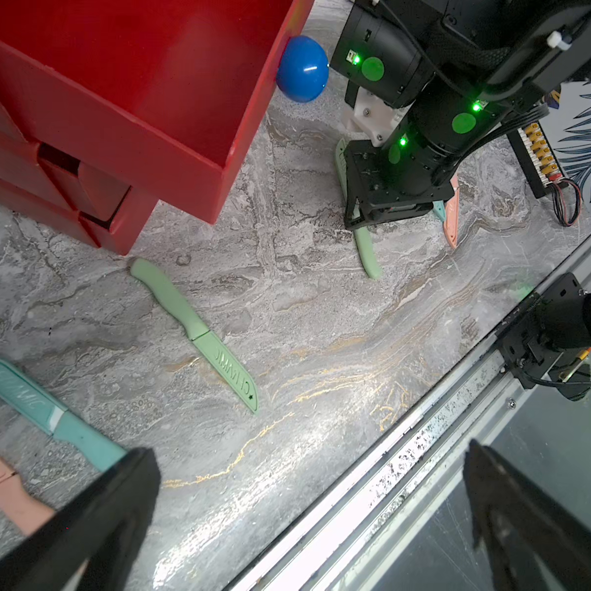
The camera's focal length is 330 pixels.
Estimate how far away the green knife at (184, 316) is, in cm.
29.3
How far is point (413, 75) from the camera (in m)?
0.220
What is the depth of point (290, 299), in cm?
34.8
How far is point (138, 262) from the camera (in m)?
0.301
